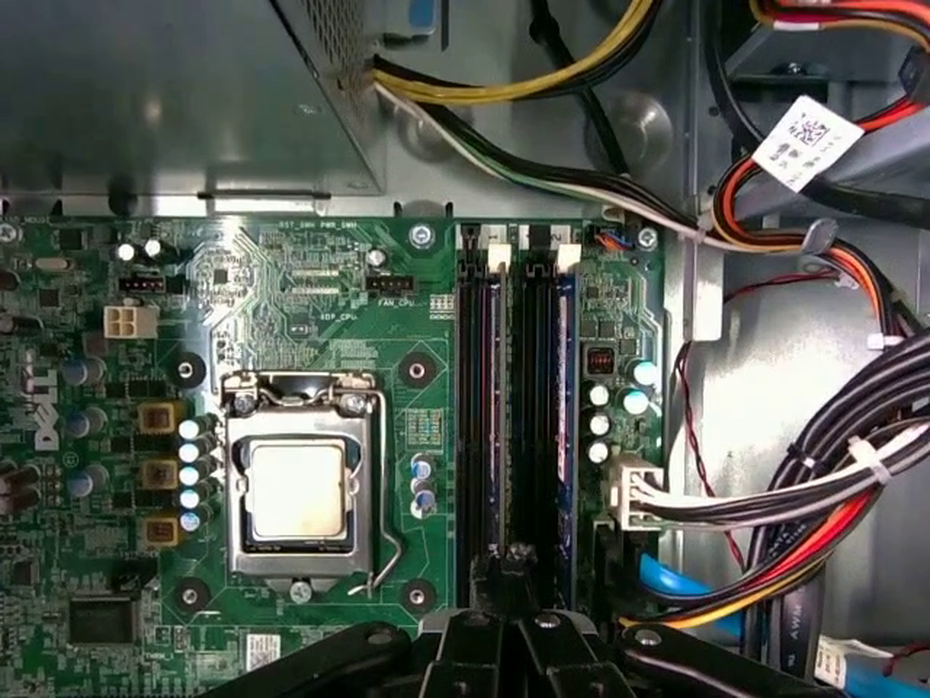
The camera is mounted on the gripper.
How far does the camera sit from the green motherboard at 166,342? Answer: It's 18.7 cm away.
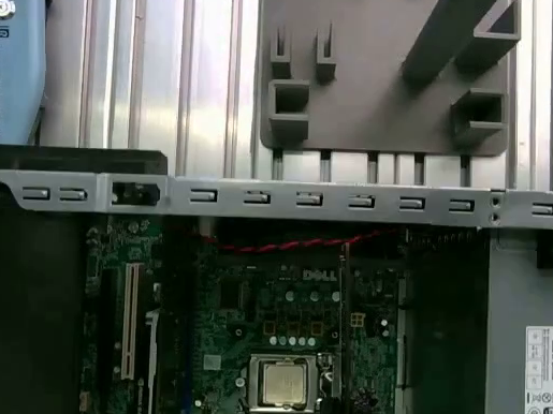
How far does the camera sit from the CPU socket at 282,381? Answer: It's 32.8 cm away.
